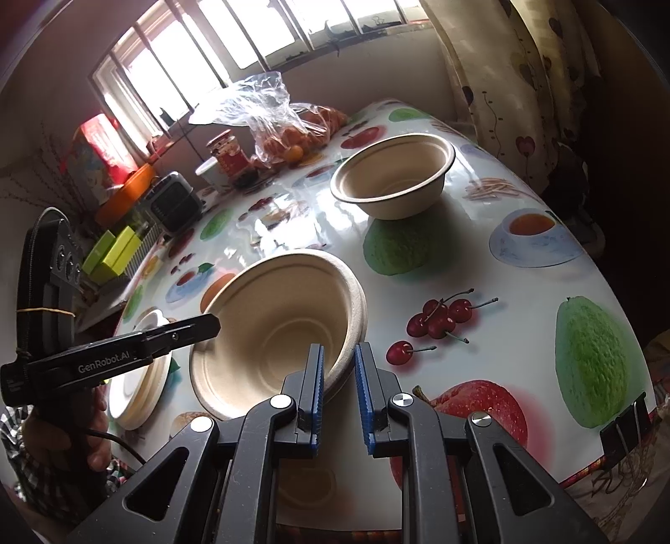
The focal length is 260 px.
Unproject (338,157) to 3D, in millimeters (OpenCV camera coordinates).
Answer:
(7, -228, 422)

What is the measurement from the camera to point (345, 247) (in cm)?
26.2

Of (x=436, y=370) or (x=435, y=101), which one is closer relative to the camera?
(x=436, y=370)

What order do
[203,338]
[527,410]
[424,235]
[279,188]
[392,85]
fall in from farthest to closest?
1. [392,85]
2. [279,188]
3. [424,235]
4. [203,338]
5. [527,410]

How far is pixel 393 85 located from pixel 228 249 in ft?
2.053

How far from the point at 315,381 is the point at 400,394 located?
0.107 ft

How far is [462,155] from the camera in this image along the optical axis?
266 mm

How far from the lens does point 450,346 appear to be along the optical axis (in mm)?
155

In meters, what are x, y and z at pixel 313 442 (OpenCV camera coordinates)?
(-0.006, 0.048, 0.067)

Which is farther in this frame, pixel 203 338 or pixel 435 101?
pixel 435 101

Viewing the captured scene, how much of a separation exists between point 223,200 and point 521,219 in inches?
22.62

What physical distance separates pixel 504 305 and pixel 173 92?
99.5cm

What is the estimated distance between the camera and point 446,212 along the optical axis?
0.741 feet

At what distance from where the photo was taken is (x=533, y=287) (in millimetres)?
145

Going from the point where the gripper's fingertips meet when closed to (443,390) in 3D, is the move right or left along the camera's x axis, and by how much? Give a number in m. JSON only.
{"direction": "right", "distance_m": 0.066}

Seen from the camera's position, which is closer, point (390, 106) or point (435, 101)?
point (390, 106)

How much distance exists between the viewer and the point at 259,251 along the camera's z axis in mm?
326

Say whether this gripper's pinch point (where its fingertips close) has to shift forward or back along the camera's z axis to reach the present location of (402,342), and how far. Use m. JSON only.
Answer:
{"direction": "forward", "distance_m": 0.045}

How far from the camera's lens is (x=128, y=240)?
60.4 centimetres

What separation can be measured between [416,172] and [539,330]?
21.4 cm

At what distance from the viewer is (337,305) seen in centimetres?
17.9

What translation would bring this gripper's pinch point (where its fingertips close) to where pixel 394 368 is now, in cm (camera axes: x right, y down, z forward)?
(4.0, 2.0, 3.6)

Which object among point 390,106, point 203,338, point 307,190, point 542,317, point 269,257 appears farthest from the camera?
point 390,106

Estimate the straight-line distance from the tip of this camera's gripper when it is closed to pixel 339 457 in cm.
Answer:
7.6

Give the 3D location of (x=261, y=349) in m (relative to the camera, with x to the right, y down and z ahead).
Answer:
(-0.060, 0.053, 0.202)

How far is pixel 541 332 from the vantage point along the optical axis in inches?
4.95

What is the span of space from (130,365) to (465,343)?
201mm
